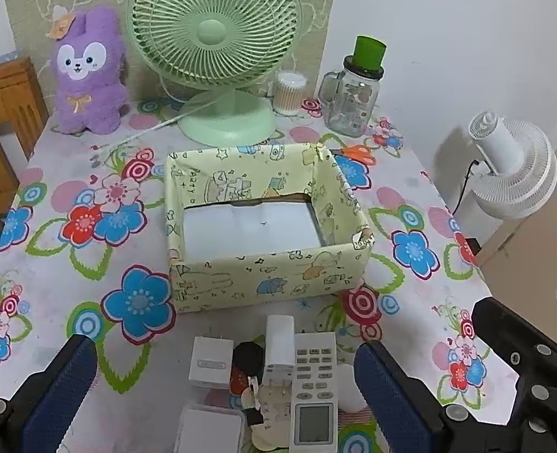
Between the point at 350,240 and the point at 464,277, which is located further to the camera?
the point at 464,277

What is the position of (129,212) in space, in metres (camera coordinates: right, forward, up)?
(-0.197, 0.411, 0.020)

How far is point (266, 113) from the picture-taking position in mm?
578

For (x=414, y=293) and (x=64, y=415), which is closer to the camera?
(x=64, y=415)

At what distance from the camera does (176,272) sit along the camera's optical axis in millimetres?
273

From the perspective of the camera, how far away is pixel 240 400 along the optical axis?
11.58 inches

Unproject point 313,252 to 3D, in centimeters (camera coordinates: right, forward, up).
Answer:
(3.2, 29.9, -2.3)

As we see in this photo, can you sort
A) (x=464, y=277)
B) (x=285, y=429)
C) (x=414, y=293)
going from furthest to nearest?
(x=464, y=277), (x=414, y=293), (x=285, y=429)

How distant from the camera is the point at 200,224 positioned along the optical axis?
0.408 meters

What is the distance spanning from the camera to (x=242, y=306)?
0.359m

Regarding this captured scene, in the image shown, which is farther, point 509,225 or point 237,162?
point 509,225

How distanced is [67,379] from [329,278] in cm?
29.1

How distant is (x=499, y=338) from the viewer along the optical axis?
0.111 m

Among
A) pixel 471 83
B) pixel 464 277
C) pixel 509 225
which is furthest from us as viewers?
pixel 509 225

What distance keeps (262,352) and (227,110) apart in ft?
1.307

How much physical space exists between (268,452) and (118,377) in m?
0.166

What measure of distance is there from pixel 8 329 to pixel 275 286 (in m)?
0.311

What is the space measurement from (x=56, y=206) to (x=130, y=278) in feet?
0.576

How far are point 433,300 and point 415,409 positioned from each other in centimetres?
37.9

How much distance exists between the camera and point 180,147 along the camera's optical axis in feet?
1.676

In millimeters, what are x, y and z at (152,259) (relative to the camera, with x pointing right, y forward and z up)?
(-149, 374, -39)

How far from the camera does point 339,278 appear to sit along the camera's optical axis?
348mm

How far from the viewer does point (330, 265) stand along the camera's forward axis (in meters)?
0.324
